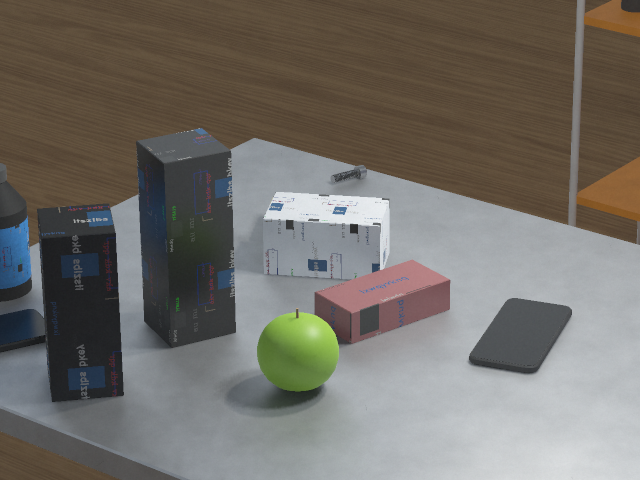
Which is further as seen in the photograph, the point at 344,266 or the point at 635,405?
the point at 344,266

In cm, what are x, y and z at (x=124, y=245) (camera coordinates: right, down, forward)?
(-21.9, 0.6, 252.5)

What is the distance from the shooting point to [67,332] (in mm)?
2165

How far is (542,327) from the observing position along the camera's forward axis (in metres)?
2.312

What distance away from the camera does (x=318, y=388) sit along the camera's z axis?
2.214 m

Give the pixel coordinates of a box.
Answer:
[81, 301]

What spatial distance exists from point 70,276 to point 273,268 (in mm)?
359

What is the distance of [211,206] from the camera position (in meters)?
2.254

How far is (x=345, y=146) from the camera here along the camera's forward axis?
473.4 centimetres

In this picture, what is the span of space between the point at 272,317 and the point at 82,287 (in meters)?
0.276

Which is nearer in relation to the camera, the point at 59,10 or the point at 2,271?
the point at 2,271

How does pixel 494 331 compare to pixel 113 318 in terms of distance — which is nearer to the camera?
pixel 113 318

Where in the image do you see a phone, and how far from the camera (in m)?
[521,335], 2.296 m

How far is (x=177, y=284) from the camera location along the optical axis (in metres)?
2.269

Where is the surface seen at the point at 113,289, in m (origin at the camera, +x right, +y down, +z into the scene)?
(-0.197, 0.047, 2.154)

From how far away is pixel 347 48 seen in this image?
528.9 cm

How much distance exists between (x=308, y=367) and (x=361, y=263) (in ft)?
0.926

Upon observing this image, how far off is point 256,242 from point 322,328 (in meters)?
0.362

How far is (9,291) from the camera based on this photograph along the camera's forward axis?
2.395m
